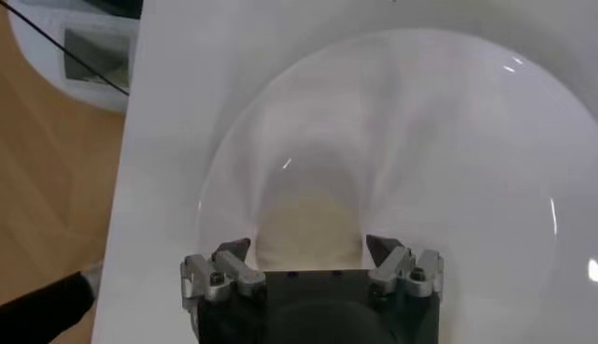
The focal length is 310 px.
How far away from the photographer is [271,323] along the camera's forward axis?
12.6 cm

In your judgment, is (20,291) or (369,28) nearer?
(369,28)

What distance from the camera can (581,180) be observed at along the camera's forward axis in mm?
224

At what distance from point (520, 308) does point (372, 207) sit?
14.1 centimetres

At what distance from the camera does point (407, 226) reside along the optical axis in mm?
244

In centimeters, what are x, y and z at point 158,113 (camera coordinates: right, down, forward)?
(-11.9, -5.3, 25.6)

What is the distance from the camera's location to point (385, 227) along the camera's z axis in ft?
0.803

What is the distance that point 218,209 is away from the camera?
0.233 meters

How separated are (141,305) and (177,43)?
0.221 metres

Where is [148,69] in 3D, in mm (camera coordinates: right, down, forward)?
(-128, -90, 255)

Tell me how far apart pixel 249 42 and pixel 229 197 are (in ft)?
0.420

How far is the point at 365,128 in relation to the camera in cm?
24.0

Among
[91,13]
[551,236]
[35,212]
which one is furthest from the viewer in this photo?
[35,212]

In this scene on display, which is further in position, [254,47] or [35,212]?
[35,212]

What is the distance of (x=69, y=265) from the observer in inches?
39.85

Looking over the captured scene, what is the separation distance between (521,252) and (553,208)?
0.041 meters

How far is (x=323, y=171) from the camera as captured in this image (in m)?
0.243
